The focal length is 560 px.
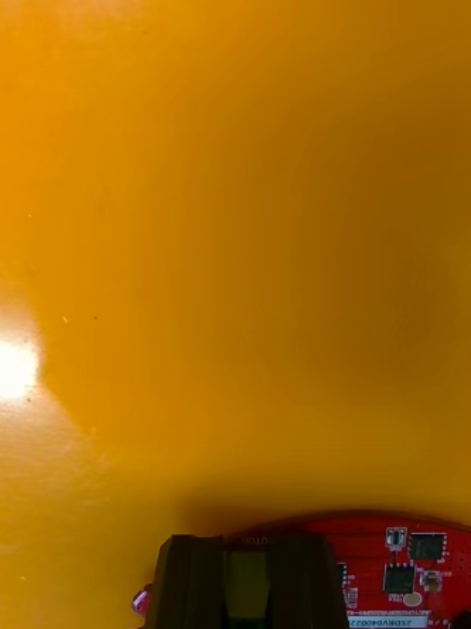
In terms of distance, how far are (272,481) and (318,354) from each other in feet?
0.090

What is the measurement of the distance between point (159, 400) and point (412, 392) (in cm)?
4.1

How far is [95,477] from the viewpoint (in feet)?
0.322

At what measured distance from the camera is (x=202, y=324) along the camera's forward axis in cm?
8.3

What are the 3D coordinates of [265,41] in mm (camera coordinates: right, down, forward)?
(3, -32, 64)

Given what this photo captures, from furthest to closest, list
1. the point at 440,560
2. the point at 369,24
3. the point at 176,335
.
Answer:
the point at 440,560, the point at 176,335, the point at 369,24

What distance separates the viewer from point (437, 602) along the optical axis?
10.8 centimetres

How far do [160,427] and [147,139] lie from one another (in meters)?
0.047

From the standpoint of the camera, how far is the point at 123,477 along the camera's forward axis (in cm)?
9.8

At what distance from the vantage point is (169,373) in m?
0.087

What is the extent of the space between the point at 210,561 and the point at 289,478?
19 millimetres

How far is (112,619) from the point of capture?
0.386 feet

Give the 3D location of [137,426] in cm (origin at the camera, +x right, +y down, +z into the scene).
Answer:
(-1.6, 1.8, 9.2)

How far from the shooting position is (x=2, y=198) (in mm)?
73

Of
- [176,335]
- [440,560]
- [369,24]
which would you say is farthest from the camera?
[440,560]

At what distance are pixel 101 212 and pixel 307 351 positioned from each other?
0.120 ft

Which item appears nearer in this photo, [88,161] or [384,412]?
[88,161]

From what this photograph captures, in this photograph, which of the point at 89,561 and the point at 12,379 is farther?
the point at 89,561

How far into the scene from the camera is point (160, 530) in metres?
0.105

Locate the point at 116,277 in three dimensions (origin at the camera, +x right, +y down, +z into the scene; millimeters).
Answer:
(-17, -5, 79)

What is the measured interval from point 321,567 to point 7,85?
86 mm

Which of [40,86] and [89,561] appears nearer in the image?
[40,86]

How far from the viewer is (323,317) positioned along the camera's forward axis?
8.2 cm
